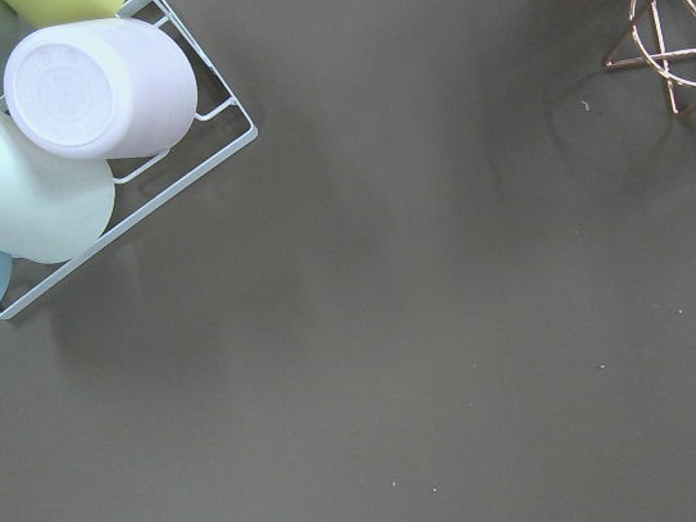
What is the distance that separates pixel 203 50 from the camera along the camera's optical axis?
16.95 inches

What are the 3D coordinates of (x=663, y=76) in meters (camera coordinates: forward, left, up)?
(0.361, -0.193, 0.113)

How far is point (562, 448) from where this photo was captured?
38.6 centimetres

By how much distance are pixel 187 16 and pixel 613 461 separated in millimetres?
424

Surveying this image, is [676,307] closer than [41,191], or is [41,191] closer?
[41,191]

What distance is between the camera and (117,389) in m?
0.42

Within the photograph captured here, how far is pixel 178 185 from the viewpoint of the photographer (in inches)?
16.41

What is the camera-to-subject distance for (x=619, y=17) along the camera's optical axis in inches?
15.96

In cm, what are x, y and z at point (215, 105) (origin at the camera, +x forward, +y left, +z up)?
(42.6, 9.3, 11.0)

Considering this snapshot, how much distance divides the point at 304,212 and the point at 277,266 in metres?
0.04

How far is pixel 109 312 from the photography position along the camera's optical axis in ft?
1.39

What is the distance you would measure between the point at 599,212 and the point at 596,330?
79mm

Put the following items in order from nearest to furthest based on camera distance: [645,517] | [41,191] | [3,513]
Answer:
[41,191]
[645,517]
[3,513]

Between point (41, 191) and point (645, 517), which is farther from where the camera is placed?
point (645, 517)

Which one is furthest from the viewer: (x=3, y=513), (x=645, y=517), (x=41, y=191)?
(x=3, y=513)

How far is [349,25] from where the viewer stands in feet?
1.39

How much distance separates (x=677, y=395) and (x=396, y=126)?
0.844 feet

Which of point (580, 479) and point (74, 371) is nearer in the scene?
point (580, 479)

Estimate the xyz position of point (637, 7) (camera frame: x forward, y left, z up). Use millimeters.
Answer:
(404, -198, 173)

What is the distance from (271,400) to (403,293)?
0.381 ft

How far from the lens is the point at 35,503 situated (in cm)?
41.6

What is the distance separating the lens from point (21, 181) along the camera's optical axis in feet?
0.93

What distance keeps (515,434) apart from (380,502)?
3.97 inches
